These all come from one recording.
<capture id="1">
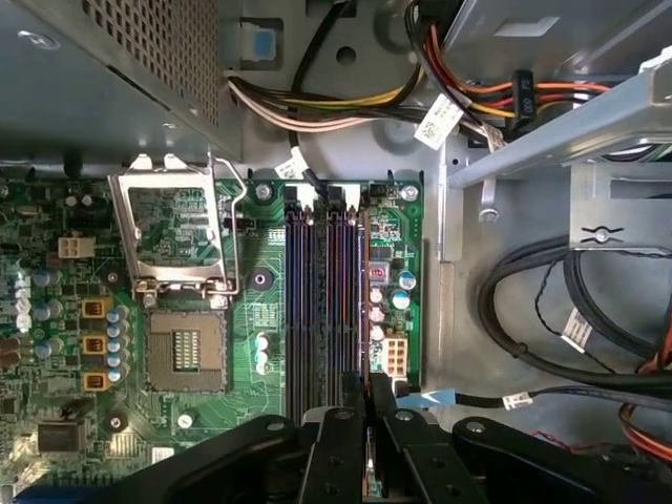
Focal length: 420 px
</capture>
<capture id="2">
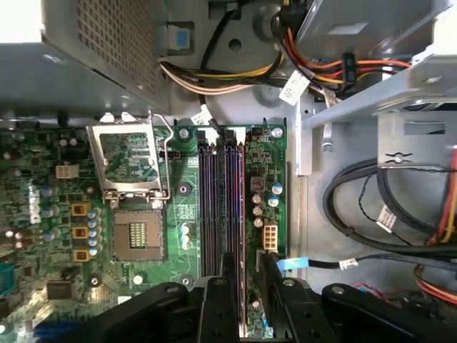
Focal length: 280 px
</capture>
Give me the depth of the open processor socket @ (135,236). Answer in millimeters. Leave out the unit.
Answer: 225
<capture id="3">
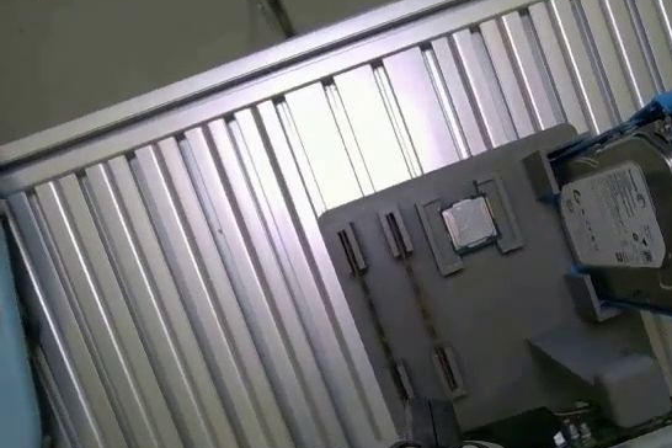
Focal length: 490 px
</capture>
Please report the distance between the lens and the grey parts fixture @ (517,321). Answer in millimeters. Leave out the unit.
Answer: 367
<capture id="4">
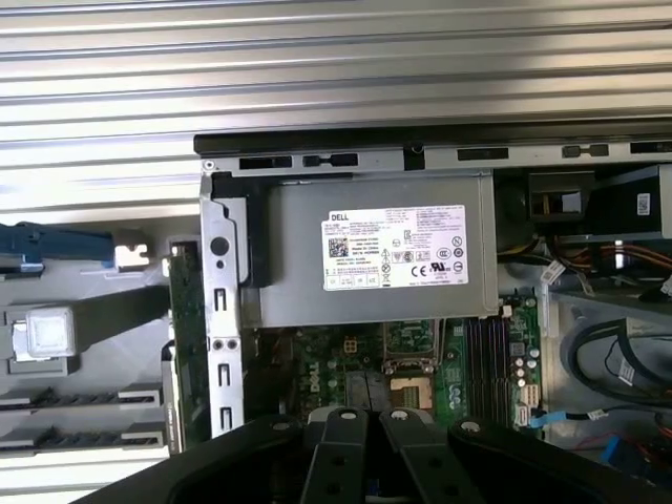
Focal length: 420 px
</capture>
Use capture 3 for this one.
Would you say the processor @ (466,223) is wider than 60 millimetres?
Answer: no
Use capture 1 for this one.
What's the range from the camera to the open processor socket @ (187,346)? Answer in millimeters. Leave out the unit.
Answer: 208
